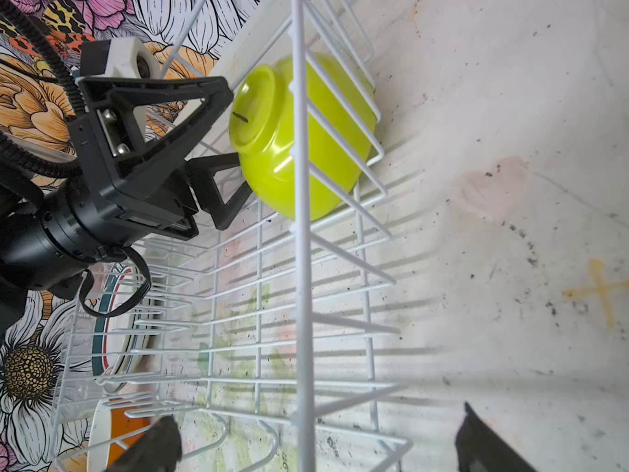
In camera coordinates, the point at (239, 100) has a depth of 21.5 centimeters.
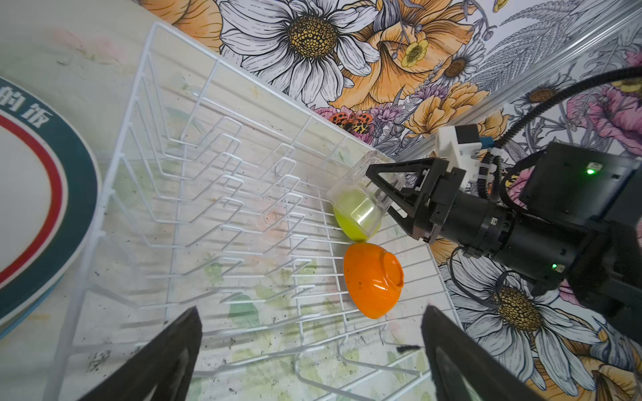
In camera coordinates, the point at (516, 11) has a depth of 50.3 centimeters.
